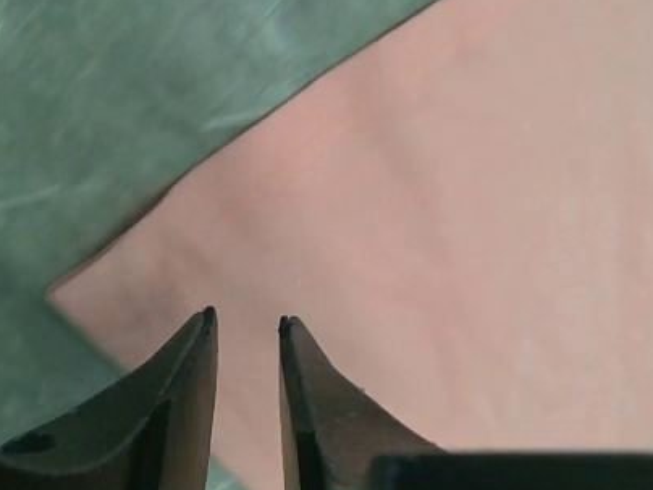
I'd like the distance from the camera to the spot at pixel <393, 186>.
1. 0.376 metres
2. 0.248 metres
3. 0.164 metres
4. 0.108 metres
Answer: 2
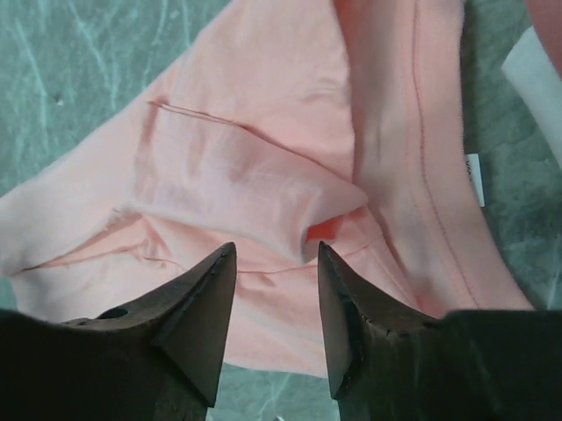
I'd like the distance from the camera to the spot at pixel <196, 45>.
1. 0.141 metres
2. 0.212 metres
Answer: 2
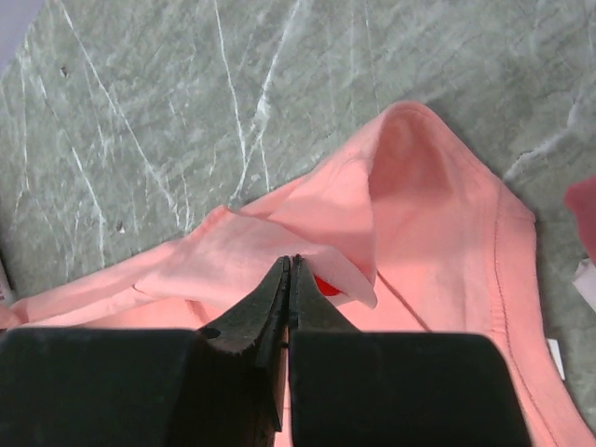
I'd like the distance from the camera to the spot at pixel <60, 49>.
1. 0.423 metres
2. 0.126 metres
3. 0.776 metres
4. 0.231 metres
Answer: 1
